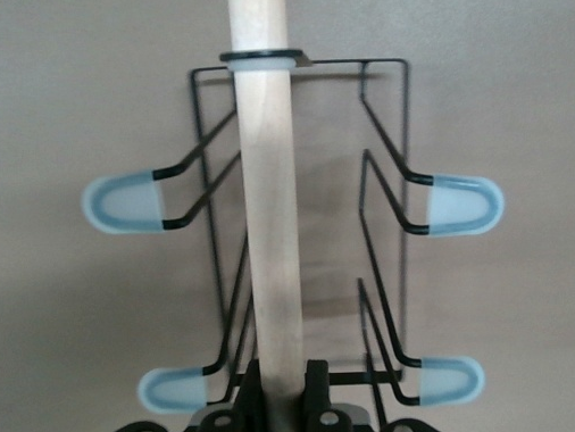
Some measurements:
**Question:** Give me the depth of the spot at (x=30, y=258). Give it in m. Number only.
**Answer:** 0.345

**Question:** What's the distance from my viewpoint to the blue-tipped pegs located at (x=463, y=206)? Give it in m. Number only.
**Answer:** 0.130

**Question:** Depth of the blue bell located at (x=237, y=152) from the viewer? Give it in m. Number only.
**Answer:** Blue bell not visible

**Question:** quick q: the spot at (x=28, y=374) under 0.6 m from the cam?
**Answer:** Yep

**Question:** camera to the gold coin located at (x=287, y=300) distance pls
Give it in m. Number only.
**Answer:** No gold coin in view

